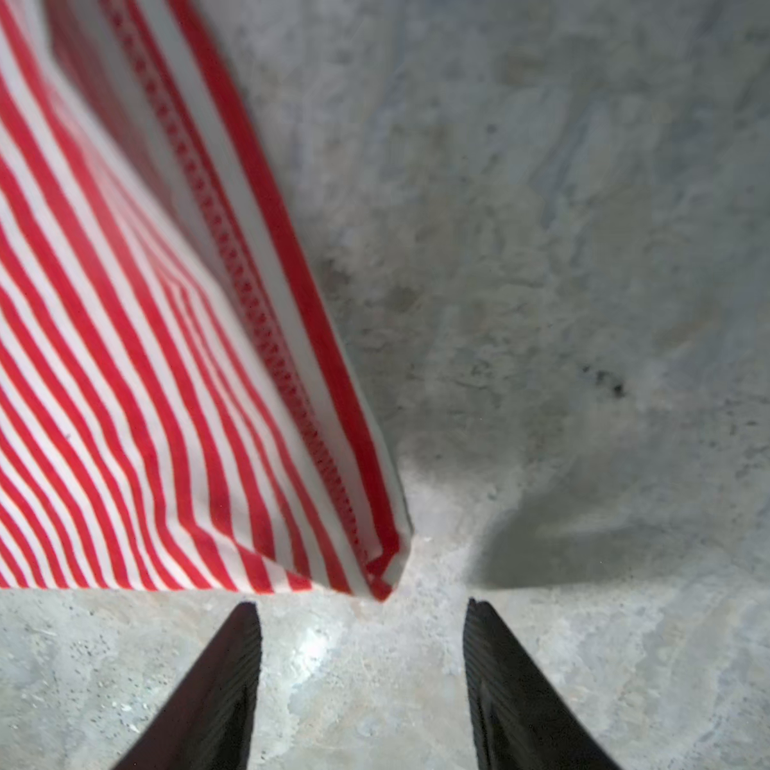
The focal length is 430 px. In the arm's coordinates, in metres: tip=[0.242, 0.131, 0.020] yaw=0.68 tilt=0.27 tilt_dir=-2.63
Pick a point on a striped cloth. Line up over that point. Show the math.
Striped cloth: at (41, 389)
Spot straight below the gripper: (363, 596)
Gap right in the picture ≈ -0.086 m
Gap up in the picture ≈ 0.037 m
Picture right, in the arm's axes = (cos(yaw), sin(yaw)) = (cos(0.68), sin(0.68)) = (0.778, 0.629)
Picture up, in the arm's axes = (-sin(yaw), cos(yaw)) = (-0.629, 0.778)
Move = gap right × picture right + gap up × picture up = -0.086 × (0.778, 0.629) + 0.037 × (-0.629, 0.778) = (-0.090, -0.025) m
Target = tip + move = (0.242, 0.131) + (-0.090, -0.025) = (0.152, 0.106) m
Length of the move = √((-0.090)² + (-0.025)²) = 0.093 m
Already lined up (within 0.02 m)? 0.093 ≥ 0.02, so no
